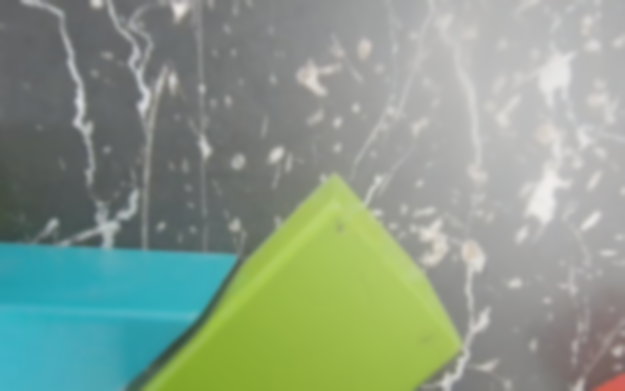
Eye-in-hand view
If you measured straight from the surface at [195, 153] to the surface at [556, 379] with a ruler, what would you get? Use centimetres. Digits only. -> 9.3
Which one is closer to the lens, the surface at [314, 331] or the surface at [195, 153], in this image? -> surface at [314, 331]
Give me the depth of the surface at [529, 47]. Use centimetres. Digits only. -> 8.4
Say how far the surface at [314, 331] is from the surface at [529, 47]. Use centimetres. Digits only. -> 6.4
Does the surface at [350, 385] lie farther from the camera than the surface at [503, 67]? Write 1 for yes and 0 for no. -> 0
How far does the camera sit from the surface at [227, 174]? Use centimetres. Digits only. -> 9.2
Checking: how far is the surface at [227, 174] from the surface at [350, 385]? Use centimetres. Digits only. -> 4.7
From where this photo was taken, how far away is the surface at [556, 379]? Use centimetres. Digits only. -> 9.4
